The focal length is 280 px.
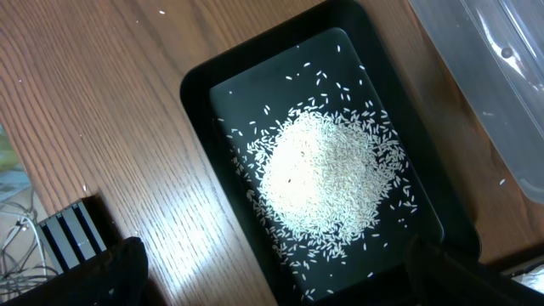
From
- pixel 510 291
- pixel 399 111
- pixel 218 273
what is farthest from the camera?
pixel 218 273

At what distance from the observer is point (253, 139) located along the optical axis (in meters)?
0.286

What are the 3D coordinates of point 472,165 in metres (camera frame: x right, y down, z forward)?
(0.200, 0.012, 0.276)

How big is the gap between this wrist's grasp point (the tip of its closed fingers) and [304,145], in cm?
19.5

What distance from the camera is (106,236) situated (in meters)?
0.289

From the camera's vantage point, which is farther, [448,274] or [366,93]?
[366,93]

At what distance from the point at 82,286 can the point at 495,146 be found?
342mm

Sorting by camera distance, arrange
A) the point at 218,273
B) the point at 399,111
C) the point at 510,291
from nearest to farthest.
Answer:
the point at 510,291, the point at 399,111, the point at 218,273

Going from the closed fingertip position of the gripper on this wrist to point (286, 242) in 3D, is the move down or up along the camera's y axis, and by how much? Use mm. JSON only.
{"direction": "down", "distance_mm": 58}

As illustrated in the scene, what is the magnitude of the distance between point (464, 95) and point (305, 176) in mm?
180

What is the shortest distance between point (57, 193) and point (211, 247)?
0.599ft

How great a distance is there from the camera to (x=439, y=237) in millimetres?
277

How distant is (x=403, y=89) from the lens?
0.832 ft

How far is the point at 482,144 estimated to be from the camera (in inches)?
10.84

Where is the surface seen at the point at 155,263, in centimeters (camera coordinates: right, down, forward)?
(-12.8, 11.9, 29.6)

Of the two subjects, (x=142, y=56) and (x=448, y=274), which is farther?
(x=142, y=56)

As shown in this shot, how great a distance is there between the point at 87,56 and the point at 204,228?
228 millimetres

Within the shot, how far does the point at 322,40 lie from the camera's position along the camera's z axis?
282 millimetres

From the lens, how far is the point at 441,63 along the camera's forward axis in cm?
27.7

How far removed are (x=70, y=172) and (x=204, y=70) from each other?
19.0cm

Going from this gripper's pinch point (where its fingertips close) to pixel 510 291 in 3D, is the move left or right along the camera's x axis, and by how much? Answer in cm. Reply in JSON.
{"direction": "right", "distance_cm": 5.0}

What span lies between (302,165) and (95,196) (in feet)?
0.746

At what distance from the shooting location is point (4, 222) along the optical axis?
1.152 m

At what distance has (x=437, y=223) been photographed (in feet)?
0.908

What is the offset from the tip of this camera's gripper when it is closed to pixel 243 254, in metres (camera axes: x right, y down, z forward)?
(-0.032, 0.072, 0.194)

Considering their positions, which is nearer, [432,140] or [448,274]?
[448,274]

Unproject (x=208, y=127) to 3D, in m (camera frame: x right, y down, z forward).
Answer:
(-0.068, -0.027, 0.284)
